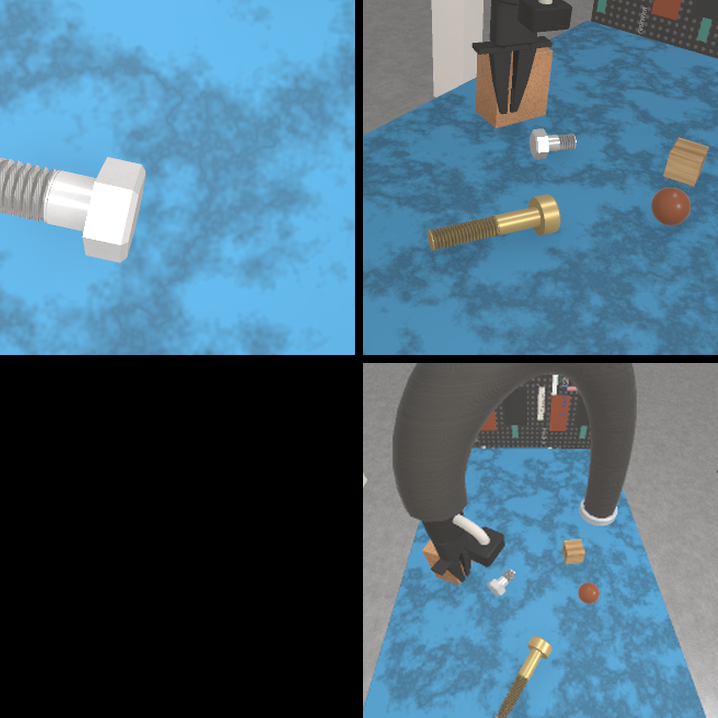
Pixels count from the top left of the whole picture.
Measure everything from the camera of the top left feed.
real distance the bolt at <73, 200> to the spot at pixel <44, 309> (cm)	5.4
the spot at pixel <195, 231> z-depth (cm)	16.4
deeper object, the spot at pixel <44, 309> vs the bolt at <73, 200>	spot at pixel <44, 309>
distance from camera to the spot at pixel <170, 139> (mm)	163
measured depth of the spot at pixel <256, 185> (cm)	16.4
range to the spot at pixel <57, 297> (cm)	16.2
